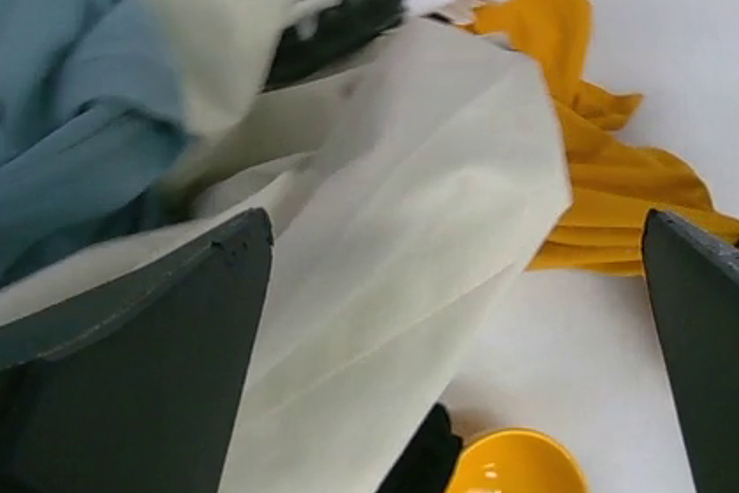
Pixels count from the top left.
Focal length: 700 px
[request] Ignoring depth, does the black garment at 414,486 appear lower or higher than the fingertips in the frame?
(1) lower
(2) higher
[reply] (1) lower
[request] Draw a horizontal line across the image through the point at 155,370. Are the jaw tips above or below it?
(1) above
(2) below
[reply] (1) above
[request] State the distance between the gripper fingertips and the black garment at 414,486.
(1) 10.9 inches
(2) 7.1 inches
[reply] (1) 10.9 inches
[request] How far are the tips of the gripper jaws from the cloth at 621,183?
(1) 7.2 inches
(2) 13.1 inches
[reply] (2) 13.1 inches
